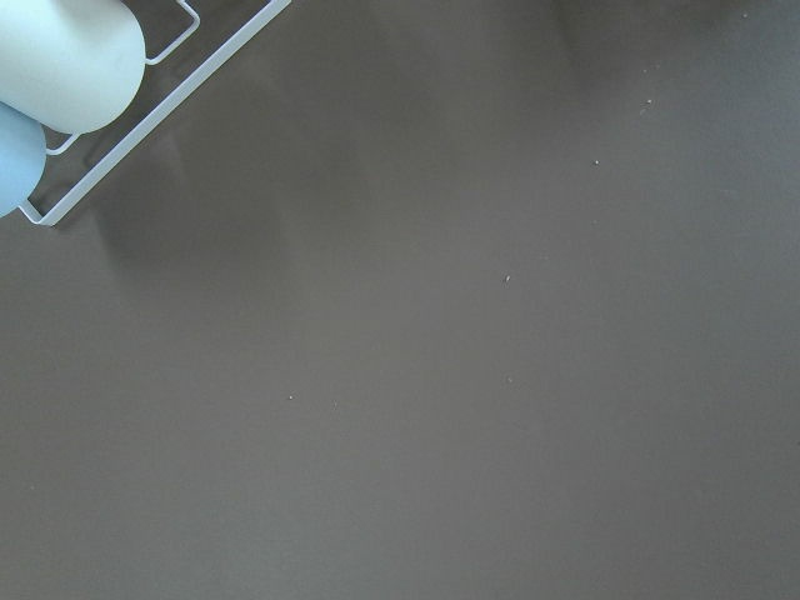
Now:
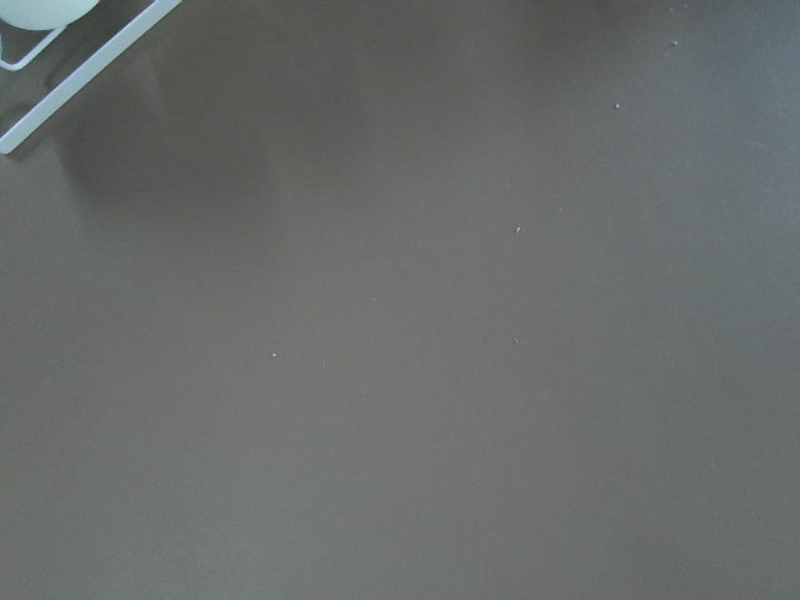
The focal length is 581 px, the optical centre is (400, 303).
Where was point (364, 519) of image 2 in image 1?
[375, 545]
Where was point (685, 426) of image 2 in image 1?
[671, 457]
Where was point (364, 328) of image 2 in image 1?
[370, 371]
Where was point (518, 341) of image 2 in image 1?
[511, 381]
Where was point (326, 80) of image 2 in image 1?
[329, 150]
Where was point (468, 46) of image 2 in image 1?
[456, 113]
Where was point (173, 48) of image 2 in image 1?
[193, 126]
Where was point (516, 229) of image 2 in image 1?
[506, 278]
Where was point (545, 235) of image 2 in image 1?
[533, 283]
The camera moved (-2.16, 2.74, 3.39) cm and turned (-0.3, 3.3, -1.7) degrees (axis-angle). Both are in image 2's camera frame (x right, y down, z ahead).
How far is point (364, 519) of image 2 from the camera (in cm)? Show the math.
In image 1: (375, 545)
Lens distortion: small
Without the rotation = (375, 545) rotated by (0.3, -3.3, 1.7) degrees = (334, 541)
Disparity in x = 334 − 364 = -30 px
Pixels from centre = 334 − 400 = -66 px
Depth = (focal length × move right − pixels from centre × move ahead) ÷ disparity = (581 × (-2.16) − (-66) × 3.39) ÷ (-30) = (-1254.96 − (-223.74)) ÷ (-30) = -1031.22 ÷ (-30) = 34.4 cm
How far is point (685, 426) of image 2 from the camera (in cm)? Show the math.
In image 1: (671, 457)
Lens distortion: small
Without the rotation = (671, 457) rotated by (0.3, -3.3, 1.7) degrees = (626, 457)
Disparity in x = 626 − 685 = -59 px
Pixels from centre = 626 − 400 = 226 px
Depth = (focal length × move right − pixels from centre × move ahead) ÷ disparity = (581 × (-2.16) − 226 × 3.39) ÷ (-59) = (-1254.96 − 766.14) ÷ (-59) = -2021.1 ÷ (-59) = 34.3 cm
